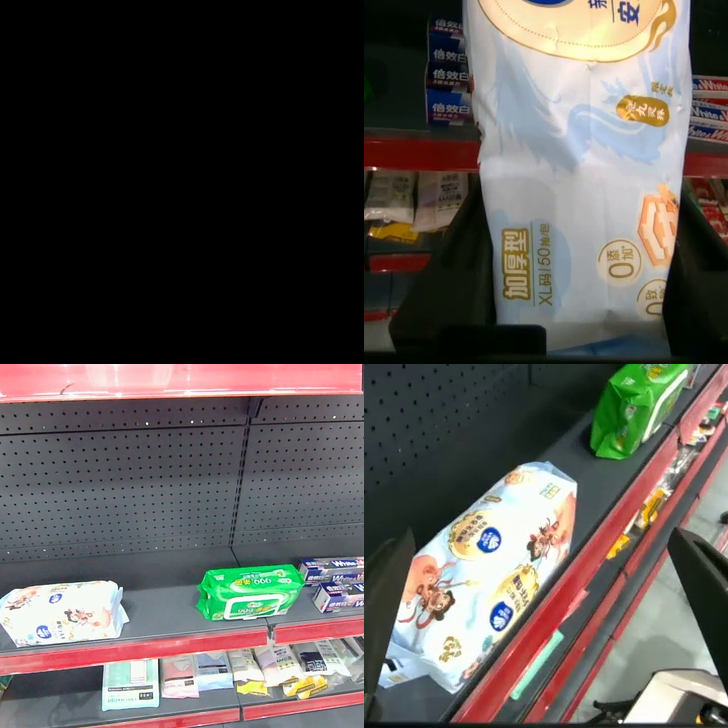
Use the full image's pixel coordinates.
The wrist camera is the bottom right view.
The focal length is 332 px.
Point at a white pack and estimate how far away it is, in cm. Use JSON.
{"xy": [488, 566], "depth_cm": 26.8}
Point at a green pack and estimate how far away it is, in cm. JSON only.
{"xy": [634, 409], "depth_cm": 43.4}
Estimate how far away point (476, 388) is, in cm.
55.4
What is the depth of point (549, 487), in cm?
31.4
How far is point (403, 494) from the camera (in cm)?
48.6
